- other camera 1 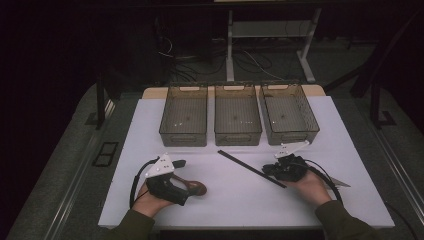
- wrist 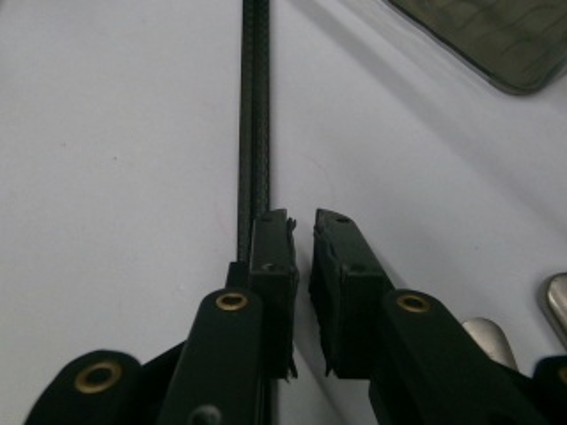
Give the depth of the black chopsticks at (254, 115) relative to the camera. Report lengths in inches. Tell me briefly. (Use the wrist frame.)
Depth: 5.6 in.
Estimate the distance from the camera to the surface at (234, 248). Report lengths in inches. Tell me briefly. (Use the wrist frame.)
4.6 in from the camera.
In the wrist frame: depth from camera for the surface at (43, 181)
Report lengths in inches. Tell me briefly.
Roughly 5.3 in.
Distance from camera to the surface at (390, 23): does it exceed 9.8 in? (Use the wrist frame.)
no
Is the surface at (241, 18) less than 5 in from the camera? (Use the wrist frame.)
no
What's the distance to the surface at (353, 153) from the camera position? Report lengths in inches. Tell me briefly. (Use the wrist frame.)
It's roughly 5.3 in from the lens.
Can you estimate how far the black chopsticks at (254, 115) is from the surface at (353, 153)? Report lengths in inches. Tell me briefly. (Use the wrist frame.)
About 1.5 in, straight-line.
